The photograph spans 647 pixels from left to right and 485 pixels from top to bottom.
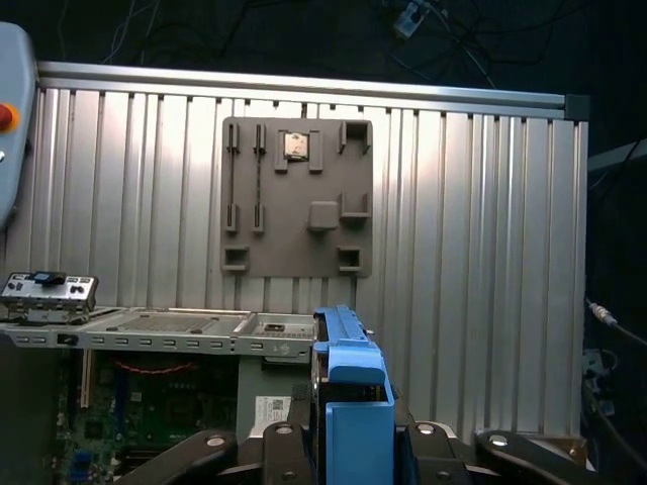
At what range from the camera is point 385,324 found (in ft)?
1.82

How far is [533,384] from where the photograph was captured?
22.21 inches

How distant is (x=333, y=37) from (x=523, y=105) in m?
1.01

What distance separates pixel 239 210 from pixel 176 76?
0.684 feet

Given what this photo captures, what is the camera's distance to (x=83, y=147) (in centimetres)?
54.0

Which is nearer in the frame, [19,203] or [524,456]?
[524,456]

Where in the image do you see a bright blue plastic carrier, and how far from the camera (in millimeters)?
(353,405), 113 millimeters

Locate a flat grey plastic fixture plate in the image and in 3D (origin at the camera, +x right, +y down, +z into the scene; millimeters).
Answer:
[295,232], at (-38, -20, 546)

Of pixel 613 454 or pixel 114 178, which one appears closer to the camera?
pixel 114 178

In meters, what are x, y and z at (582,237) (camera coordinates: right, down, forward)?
(0.374, -0.014, 0.572)

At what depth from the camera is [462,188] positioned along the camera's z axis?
567mm

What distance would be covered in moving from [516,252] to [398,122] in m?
0.25

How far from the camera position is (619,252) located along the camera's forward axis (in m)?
1.44

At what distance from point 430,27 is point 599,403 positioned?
1.47 m

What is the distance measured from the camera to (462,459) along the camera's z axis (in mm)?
99

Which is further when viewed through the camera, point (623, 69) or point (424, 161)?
point (623, 69)

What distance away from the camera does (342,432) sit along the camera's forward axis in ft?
0.37

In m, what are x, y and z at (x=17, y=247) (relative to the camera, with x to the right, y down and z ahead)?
(-0.411, -0.001, 0.532)

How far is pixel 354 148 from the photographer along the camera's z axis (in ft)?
1.81
